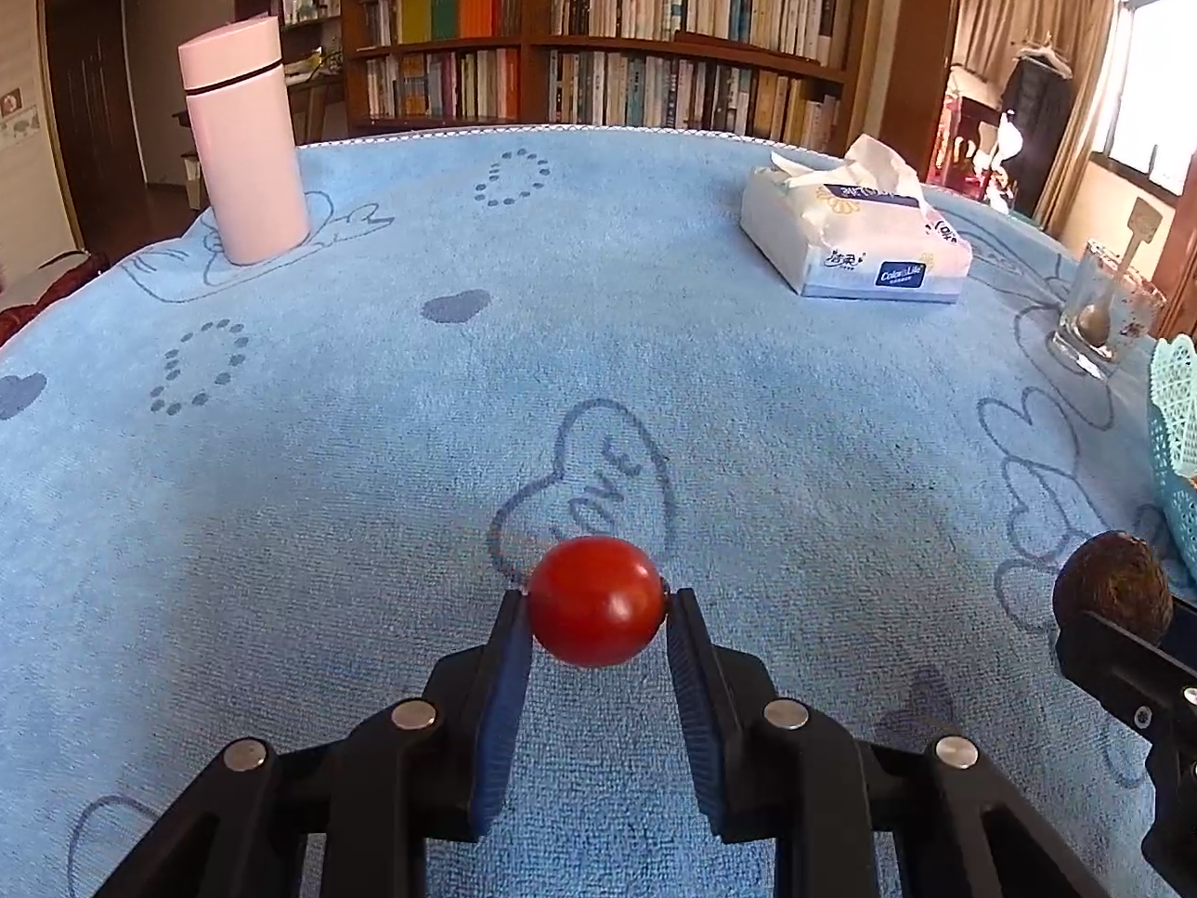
Input: Does the small red tomato at (596, 595) measure less than 3 in from side to side? True or false?
Output: true
Input: Depth to the tissue pack at (854, 231), please. Answer in inches. Roughly is fine. Tell me briefly.
Output: About 10 in.
Input: Estimate the distance between the camera and the small red tomato at (596, 595). Answer in inches. Roughly is fine. Tell me briefly.
Output: I'd estimate 4 in.
